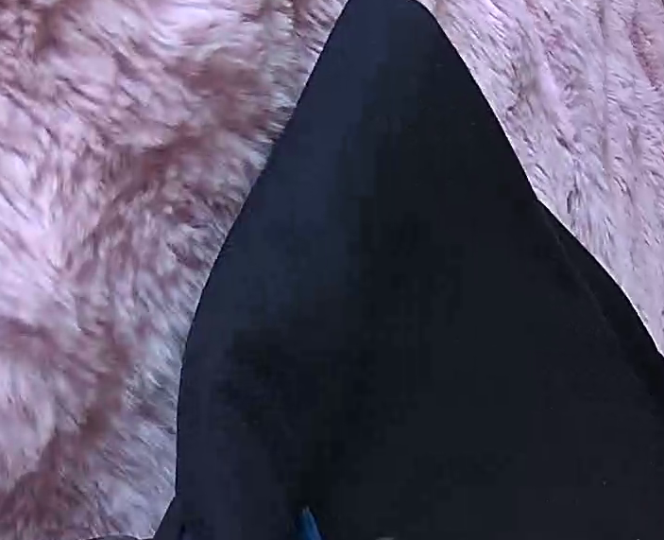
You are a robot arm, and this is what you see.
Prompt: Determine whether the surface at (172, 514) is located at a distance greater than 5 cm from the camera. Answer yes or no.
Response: yes

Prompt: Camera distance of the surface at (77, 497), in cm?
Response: roughly 10.5 cm

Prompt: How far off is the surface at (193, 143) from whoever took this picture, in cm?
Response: roughly 12.7 cm

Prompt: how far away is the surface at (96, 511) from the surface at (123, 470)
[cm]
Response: roughly 0.8 cm

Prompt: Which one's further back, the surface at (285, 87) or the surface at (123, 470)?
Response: the surface at (285, 87)

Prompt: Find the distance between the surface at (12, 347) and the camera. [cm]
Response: roughly 9.5 cm

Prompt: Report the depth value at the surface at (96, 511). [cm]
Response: roughly 10.9 cm

